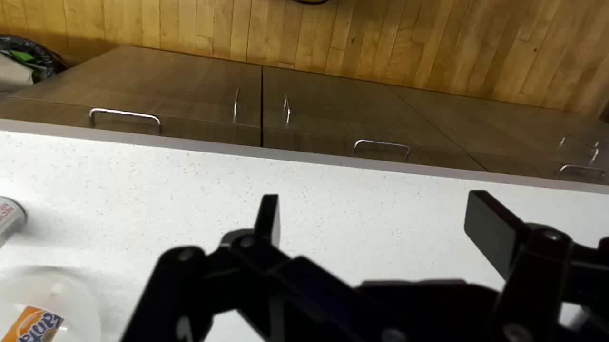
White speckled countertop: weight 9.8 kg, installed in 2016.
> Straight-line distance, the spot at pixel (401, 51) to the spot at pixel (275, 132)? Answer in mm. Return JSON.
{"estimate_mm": 806}
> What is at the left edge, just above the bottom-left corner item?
It is a silver can, partly cut off by the edge of the photo.
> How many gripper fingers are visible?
Two
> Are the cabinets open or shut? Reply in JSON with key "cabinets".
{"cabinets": "shut"}
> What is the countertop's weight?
9.8 kg
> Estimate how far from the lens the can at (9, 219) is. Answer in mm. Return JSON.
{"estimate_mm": 446}
